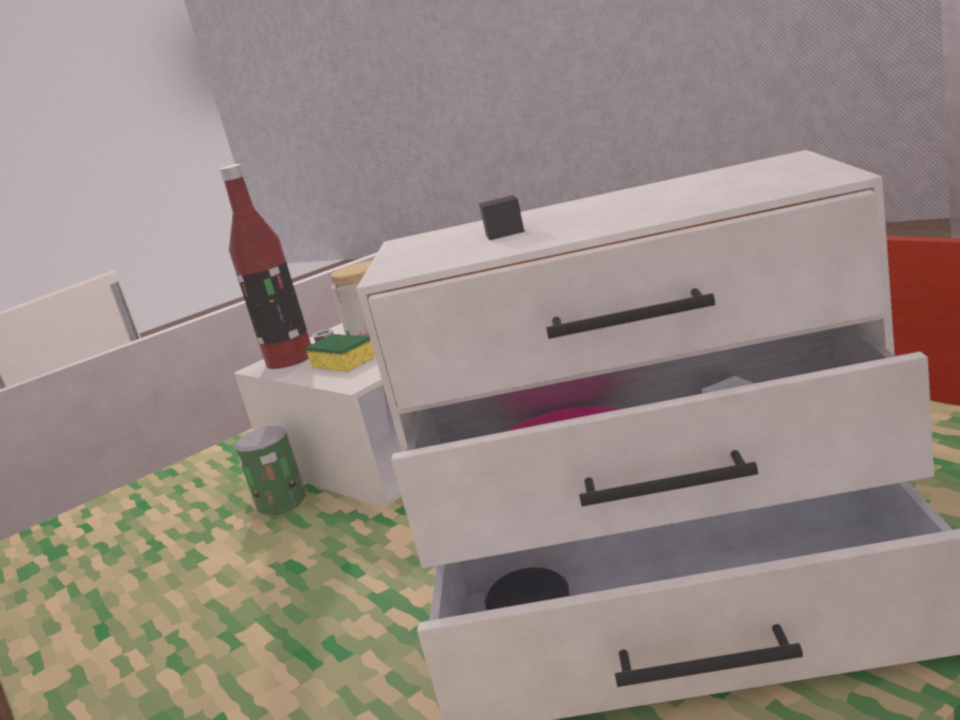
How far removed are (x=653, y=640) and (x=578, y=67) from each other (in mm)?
4448

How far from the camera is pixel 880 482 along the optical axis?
0.745m

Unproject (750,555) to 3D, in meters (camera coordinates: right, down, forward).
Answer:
(0.277, 0.200, 0.896)

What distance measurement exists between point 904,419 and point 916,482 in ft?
0.957

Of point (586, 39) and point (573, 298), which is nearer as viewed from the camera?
point (573, 298)

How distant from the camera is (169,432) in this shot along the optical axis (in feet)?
5.702

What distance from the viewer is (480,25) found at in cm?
498.5

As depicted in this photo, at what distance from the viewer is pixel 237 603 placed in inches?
41.25

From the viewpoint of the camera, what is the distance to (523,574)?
2.926 ft

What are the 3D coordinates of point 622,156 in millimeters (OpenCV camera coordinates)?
(785, -1121, 4818)

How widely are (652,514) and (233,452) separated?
0.946 meters

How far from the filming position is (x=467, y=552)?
0.778 meters

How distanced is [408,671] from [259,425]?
1.988 feet

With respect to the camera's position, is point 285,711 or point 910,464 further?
point 285,711

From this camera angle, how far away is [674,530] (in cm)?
90.9

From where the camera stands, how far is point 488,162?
532.2cm

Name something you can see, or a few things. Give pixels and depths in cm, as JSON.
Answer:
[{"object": "block", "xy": [501, 217], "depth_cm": 85.7}, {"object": "bottle", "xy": [264, 279], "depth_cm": 127.4}]

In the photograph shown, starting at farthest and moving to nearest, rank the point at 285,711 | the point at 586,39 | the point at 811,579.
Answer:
the point at 586,39
the point at 285,711
the point at 811,579
